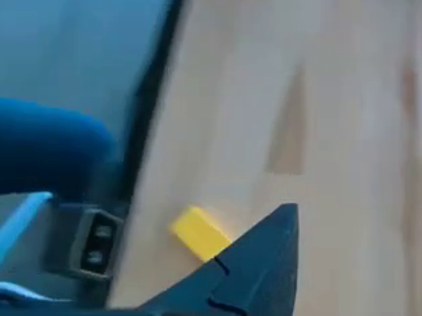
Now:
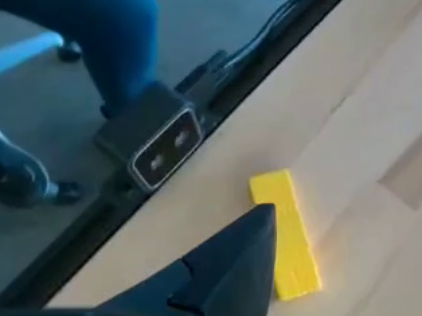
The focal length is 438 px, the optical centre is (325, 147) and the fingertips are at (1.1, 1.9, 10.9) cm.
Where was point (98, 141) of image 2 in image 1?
[46, 268]
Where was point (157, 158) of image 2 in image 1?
[94, 254]
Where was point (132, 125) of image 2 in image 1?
[60, 244]
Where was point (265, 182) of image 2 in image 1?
[183, 224]
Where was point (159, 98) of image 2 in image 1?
[67, 216]
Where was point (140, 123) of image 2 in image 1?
[64, 239]
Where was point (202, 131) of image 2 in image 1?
[120, 217]
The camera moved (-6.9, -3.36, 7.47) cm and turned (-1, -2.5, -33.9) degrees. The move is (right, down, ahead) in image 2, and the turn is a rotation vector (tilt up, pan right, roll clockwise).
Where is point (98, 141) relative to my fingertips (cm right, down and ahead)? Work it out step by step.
In image 1: (46, 268)
Lens distortion: small
With the camera's turn undone = (46, 268) rotated by (1, 2.5, 33.9) degrees = (55, 92)
Parallax in y = 92 − 141 = -49 px
Pixels from centre = 92 − 147 = -55 px
Depth = (focal length × move down − pixels from centre × move ahead) / parallax = (438 × (-3.36) − (-55) × 7.47) / (-49) = (-1471.68 − (-410.85)) / (-49) = -1060.83 / (-49) = 21.6 cm
Right of the camera = (x − centre x) × depth / focal length = (98 − 325) × 21.6 / 438 = -11.2 cm
Down from the camera = (y − centre y) × depth / focal length = (141 − 147) × 21.6 / 438 = -0.3 cm
Offset = (right, down, depth) − fingertips = (-11.2, -0.3, 21.6) − (1.1, 1.9, 10.9) = (-12.3, -2.2, 10.7) cm
If I closed now, would that point be between the fingertips? no
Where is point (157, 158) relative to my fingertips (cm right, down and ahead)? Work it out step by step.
In image 1: (94, 254)
Lens distortion: small
With the camera's turn undone = (94, 254) rotated by (1, 2.5, 33.9) degrees = (100, 106)
Parallax in x = 100 − 157 = -57 px
Pixels from centre = 100 − 325 = -225 px
Depth = (focal length × move right − pixels from centre × move ahead) / parallax = (438 × (-6.9) − (-225) × 7.47) / (-57) = (-3022.2 − (-1680.75)) / (-57) = -1341.45 / (-57) = 23.5 cm
Right of the camera = (x − centre x) × depth / focal length = (157 − 325) × 23.5 / 438 = -9.0 cm
Down from the camera = (y − centre y) × depth / focal length = (158 − 147) × 23.5 / 438 = 0.6 cm
Offset = (right, down, depth) − fingertips = (-9.0, 0.6, 23.5) − (1.1, 1.9, 10.9) = (-10.1, -1.3, 12.6) cm
If I closed now, would that point be between the fingertips? no
